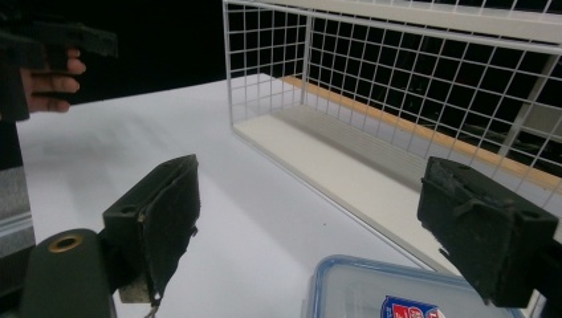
Find out if point <275, 166> is farther than 20 cm from the camera
Write 1 for yes and 0 for no. Answer: 1
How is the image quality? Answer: Slightly soft and grainy
does point <272, 130> exceed 20 cm in distance from the camera
Write 1 for yes and 0 for no. Answer: 1
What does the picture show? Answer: A dark two-jawed gripper over a white table, with a white wire rack and a clear, blue-edged plastic container, and a hand at the upper left.
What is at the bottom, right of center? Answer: A clear plastic container with a blue rim
Could you estimate how far the lid at <411, 292> is from the camera (centimetres)? Answer: about 18 cm
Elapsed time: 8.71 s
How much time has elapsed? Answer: 8.71 s
Need to know if point <428, 150> is further from the camera than point <516, 292>. Write 1 for yes and 0 for no. Answer: 1
